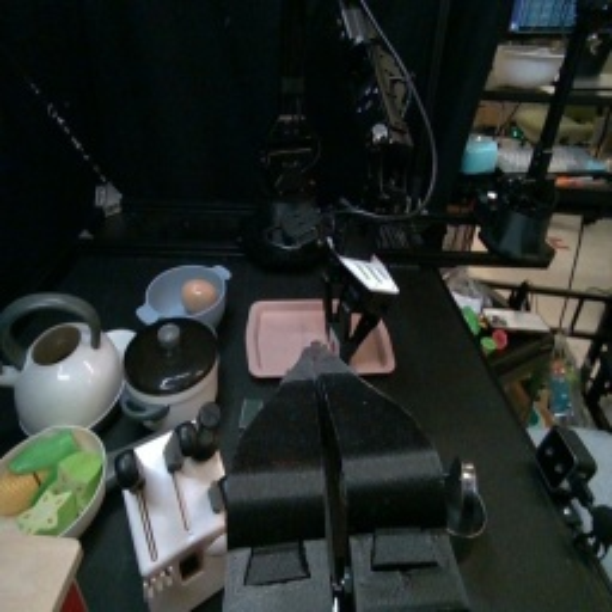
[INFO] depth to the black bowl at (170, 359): 47cm.
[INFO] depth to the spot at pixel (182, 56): 83cm.
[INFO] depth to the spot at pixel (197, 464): 35cm.
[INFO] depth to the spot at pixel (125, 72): 85cm.
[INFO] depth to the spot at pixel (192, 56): 83cm.
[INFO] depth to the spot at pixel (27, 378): 45cm.
